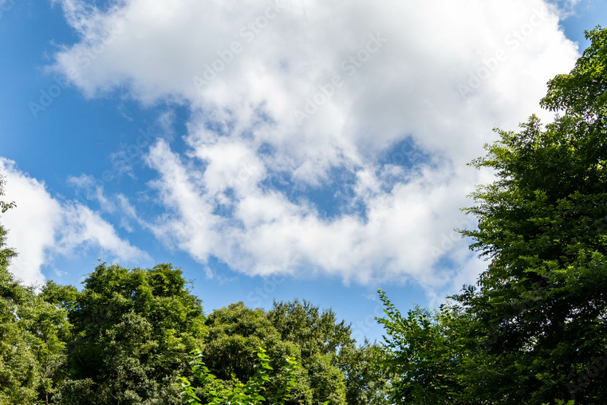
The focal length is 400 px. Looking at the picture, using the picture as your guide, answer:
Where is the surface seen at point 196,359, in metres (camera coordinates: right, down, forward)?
(-1.53, 2.24, 5.56)

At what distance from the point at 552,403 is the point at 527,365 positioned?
842 millimetres

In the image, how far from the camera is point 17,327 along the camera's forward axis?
655 inches

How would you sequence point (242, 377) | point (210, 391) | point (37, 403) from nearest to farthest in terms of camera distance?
1. point (210, 391)
2. point (37, 403)
3. point (242, 377)

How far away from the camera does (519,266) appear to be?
30.1ft

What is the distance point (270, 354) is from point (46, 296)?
1851 cm

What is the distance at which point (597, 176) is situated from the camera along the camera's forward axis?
9.61m

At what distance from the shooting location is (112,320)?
2534 centimetres

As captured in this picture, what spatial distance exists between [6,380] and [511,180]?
20.3 metres

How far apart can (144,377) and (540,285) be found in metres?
23.2

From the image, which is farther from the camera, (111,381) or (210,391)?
(111,381)

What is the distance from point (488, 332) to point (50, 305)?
23567mm

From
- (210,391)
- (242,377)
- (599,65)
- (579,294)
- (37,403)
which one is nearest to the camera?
(210,391)

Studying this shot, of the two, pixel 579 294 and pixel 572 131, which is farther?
pixel 572 131

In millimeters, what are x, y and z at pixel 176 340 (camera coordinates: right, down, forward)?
(-8440, 9153, 25737)

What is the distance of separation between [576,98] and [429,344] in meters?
7.43

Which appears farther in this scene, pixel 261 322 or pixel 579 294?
pixel 261 322

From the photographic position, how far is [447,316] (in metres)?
11.1

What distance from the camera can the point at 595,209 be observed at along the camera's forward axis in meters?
8.61

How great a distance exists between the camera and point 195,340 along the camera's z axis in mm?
27078

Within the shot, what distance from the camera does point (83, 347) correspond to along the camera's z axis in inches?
1083

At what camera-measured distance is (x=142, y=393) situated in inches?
951

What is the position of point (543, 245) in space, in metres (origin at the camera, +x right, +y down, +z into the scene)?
(5.03, 0.90, 8.58)
